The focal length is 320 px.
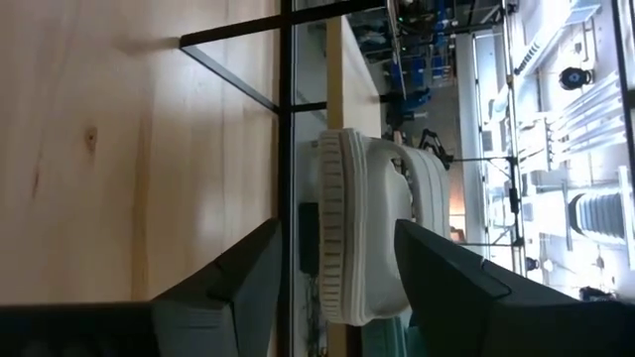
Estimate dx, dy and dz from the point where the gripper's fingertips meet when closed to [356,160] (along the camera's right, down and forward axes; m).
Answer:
(0.006, -0.024, 0.019)

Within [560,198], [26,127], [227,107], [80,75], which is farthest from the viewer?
[560,198]

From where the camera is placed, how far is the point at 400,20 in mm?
3255

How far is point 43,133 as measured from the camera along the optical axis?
0.18m

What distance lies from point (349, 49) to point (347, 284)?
0.653 ft

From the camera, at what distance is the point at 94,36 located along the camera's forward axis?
0.681ft

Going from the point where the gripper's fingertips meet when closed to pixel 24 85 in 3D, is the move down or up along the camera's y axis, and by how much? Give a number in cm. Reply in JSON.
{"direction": "up", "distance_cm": 6.6}

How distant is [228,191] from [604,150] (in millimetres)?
3894

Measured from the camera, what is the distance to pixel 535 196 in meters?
3.65

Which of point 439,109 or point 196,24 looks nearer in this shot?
point 196,24

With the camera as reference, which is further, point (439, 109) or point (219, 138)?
point (439, 109)

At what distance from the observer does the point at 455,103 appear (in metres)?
3.92

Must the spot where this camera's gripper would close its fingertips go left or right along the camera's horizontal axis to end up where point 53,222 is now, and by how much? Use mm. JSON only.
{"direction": "left", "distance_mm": 159}

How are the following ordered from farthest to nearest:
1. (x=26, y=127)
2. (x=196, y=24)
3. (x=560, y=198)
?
(x=560, y=198)
(x=196, y=24)
(x=26, y=127)

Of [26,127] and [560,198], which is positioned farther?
[560,198]

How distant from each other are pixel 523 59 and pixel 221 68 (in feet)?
14.67

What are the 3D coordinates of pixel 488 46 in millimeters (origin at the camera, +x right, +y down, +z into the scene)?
(2100, -1569, 3892)

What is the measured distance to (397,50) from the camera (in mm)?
3464

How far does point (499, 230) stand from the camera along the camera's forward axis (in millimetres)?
3680

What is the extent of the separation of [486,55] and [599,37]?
104.1 cm

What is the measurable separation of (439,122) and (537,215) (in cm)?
152.5

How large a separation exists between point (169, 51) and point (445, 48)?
4.38m

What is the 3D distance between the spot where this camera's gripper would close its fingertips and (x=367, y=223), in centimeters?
2.1

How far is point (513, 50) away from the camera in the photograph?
3847mm

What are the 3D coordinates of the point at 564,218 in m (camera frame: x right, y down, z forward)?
(2.717, 0.476, 3.498)

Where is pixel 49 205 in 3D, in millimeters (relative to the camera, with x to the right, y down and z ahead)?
(-150, 17, 179)

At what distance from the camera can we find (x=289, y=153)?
1.523 feet
